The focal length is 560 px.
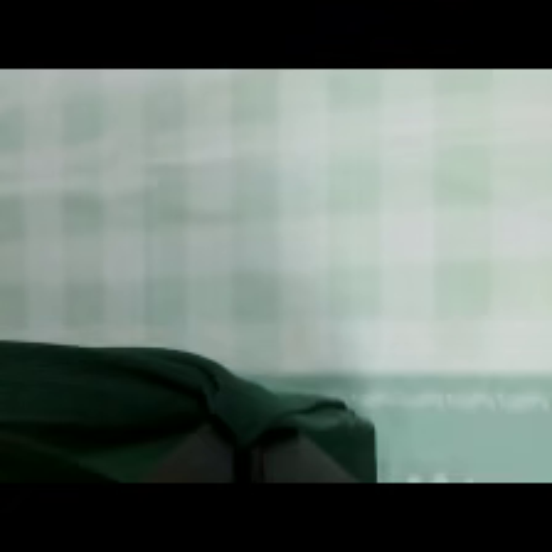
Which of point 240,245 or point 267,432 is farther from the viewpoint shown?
point 240,245

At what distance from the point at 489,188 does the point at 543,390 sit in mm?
152

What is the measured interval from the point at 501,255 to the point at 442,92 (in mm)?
132

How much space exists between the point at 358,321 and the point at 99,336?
0.225 meters

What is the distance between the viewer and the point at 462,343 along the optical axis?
16.46 inches

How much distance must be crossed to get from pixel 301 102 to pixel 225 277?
154 millimetres

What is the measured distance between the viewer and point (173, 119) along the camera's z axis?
485 mm

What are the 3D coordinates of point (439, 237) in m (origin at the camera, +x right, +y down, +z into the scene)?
(0.151, -0.052, 0.426)

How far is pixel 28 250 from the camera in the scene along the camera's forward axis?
1.711 ft

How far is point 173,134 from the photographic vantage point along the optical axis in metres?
0.484

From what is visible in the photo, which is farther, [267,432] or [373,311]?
[373,311]

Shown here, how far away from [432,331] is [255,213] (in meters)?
0.169

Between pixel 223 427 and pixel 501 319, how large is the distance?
1.031 feet

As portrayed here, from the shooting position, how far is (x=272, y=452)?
15.1cm

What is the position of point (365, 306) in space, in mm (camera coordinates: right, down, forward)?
(98, 0, 436)

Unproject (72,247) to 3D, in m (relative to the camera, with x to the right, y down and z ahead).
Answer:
(-0.151, -0.054, 0.510)

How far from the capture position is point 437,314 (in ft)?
1.386

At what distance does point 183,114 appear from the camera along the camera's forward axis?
48.2 cm

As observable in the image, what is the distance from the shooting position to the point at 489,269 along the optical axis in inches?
16.42

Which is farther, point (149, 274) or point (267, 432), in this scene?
point (149, 274)

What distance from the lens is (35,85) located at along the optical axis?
1.699 feet
